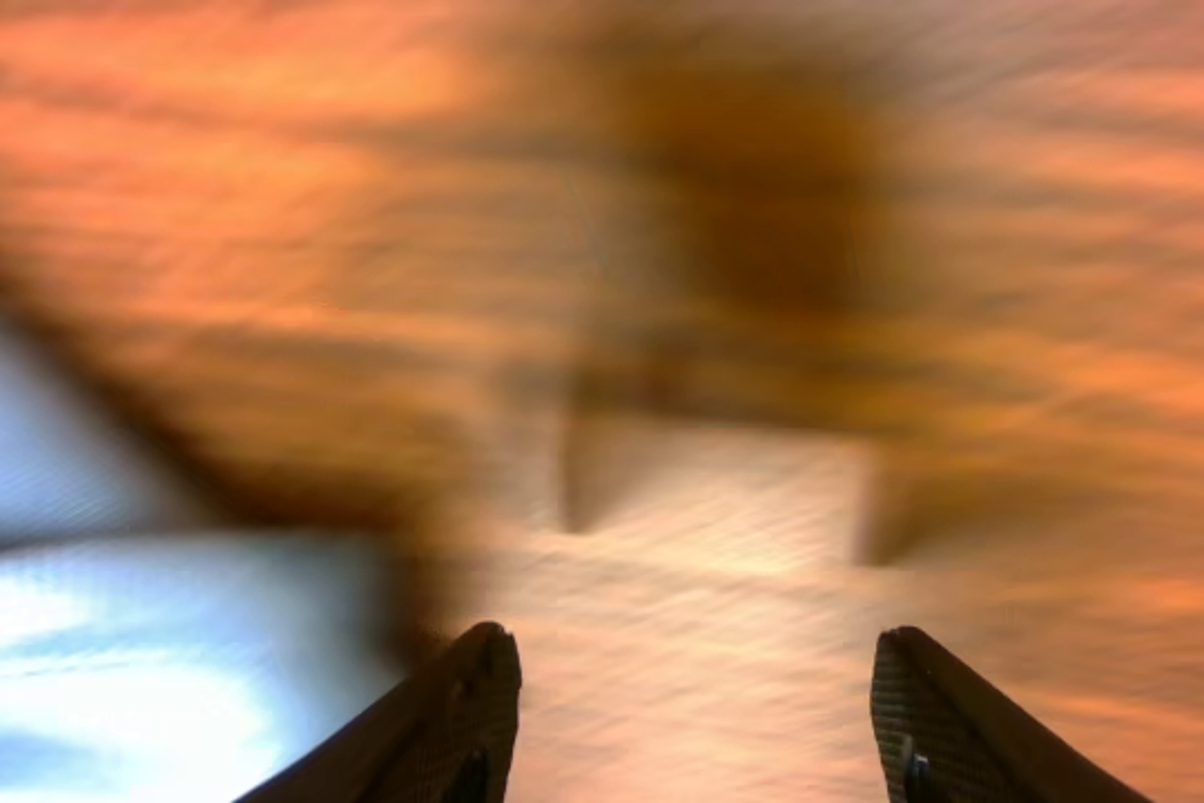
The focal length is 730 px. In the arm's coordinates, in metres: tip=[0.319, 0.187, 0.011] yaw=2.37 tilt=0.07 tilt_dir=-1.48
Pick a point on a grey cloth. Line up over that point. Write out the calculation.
Grey cloth: at (79, 480)
Spot straight below the gripper: (700, 575)
Error right in the picture ≈ -0.101 m
Error up in the picture ≈ 0.012 m
Picture right, in the arm's axes = (cos(yaw), sin(yaw)) = (cos(2.37), sin(2.37)) = (-0.717, 0.697)
Picture up, in the arm's axes = (-sin(yaw), cos(yaw)) = (-0.697, -0.717)
Move = error right × picture right + error up × picture up = -0.101 × (-0.717, 0.697) + 0.012 × (-0.697, -0.717) = (0.064, -0.079) m
New position = tip + move = (0.319, 0.187) + (0.064, -0.079) = (0.383, 0.108) m
Length of the move = √(0.064² + (-0.079)²) = 0.102 m
Lined up already (within 0.02 m)? 0.102 ≥ 0.02, so no
